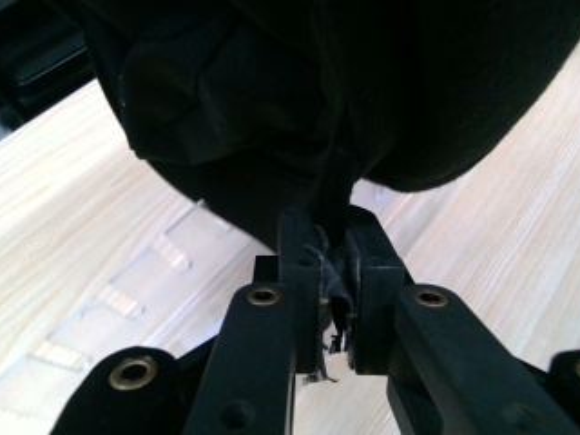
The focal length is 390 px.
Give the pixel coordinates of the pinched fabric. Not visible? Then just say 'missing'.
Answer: (330, 272)
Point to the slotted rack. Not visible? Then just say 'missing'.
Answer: (116, 299)
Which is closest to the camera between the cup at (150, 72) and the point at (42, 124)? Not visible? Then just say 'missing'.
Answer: missing
